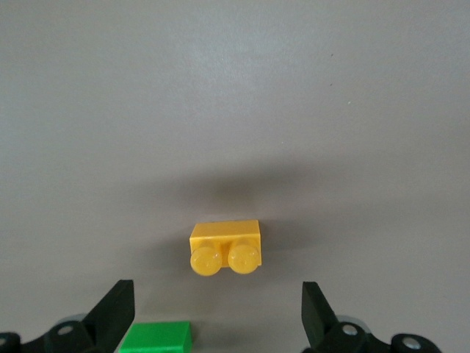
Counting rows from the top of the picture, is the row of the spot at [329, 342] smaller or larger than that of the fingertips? larger
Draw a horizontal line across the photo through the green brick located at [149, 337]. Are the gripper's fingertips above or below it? above
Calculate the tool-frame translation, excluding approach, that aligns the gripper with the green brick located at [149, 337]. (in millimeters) left by 80; down by 110
